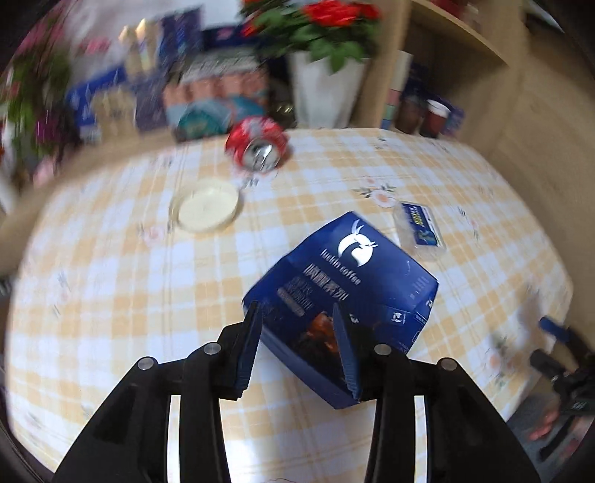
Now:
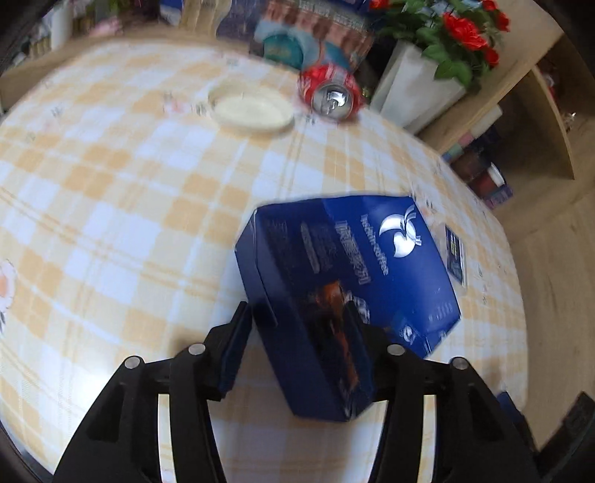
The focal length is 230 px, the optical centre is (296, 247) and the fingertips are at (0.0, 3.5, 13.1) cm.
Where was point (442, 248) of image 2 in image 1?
[405, 227]
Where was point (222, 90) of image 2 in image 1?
[177, 200]
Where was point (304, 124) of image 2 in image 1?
[250, 190]
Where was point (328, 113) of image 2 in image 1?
[263, 166]
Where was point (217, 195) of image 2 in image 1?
[220, 292]
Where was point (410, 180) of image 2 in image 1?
[358, 175]
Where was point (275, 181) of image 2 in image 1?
[252, 256]
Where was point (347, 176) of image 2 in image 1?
[303, 215]
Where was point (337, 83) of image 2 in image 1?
[257, 136]
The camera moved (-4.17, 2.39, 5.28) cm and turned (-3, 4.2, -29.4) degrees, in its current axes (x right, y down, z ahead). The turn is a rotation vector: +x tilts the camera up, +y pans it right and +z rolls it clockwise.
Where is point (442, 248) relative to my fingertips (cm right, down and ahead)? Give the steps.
Same point in image 1: (405, 227)
Lens distortion: too large to triangulate
Depth ≈ 20.5 cm
Right of the camera ≈ 15.3 cm
Down from the camera ≈ 0.2 cm
Offset = (right, down, depth) − fingertips = (15.3, 0.2, 20.5) − (0.0, 3.5, 13.1) = (15.3, -3.3, 7.4) cm
Would closing now pinch that exact spot? no
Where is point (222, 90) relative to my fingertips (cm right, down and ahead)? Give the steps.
Same point in image 1: (177, 200)
Lens distortion: too large to triangulate
Depth ≈ 20.3 cm
Right of the camera ≈ -8.2 cm
Down from the camera ≈ -17.5 cm
Offset = (right, down, depth) − fingertips = (-8.2, -17.5, 20.3) − (0.0, 3.5, 13.1) = (-8.2, -21.0, 7.2) cm
Would closing now pinch that exact spot? no
